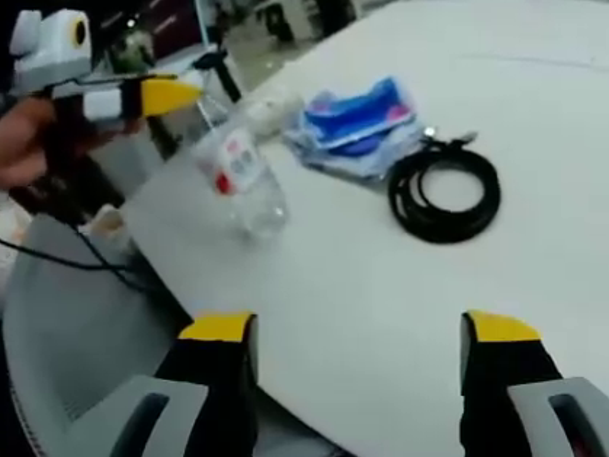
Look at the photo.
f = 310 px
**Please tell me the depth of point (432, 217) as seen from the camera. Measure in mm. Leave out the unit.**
243

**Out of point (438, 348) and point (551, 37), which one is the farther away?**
point (551, 37)

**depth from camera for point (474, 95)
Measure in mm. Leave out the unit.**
341

